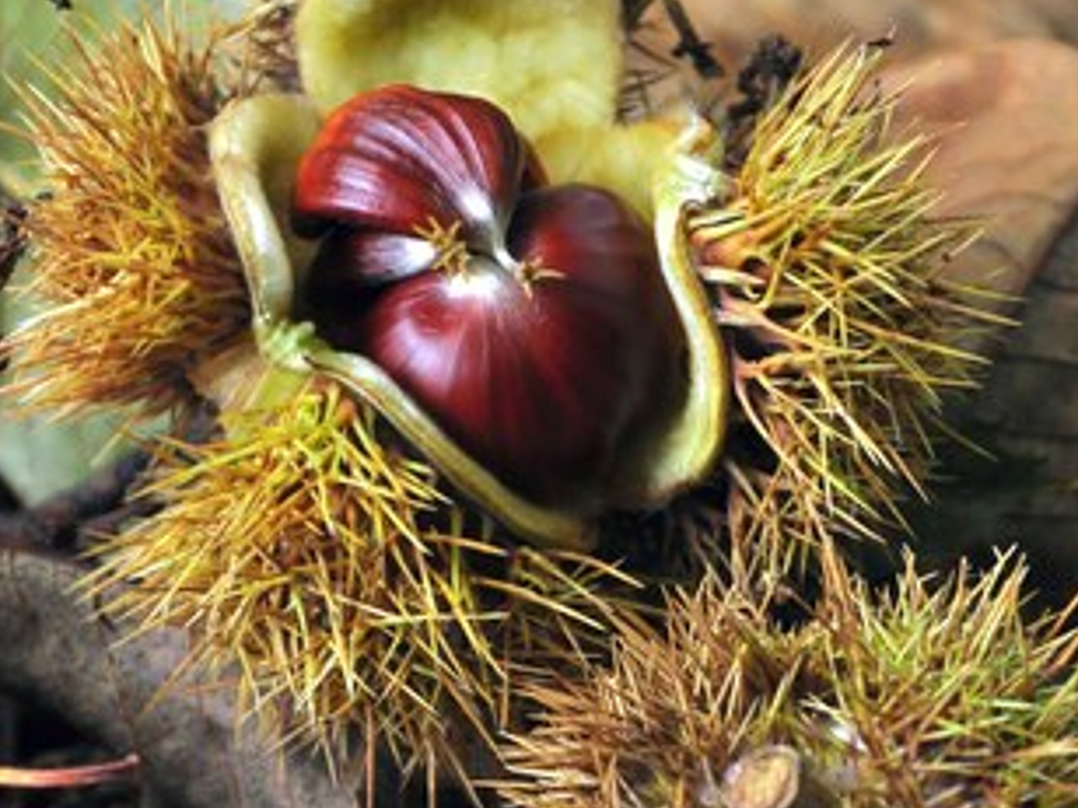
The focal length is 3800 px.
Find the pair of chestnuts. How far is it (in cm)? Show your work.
Position in the image: (484, 285)
Endpoints: (330, 117), (628, 438)
Size in the image = sqrt((628 - 330)^2 + (438 - 117)^2) = 438 px
Physical size ≈ 3.2 cm
Distance = focal length * physical size / size in the image = 3800 * 3.2 / 438 = 27.8 cm
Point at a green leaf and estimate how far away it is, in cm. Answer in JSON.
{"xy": [1, 138], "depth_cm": 32.2}
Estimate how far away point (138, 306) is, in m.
0.277
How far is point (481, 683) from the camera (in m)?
0.275
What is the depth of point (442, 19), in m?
0.291
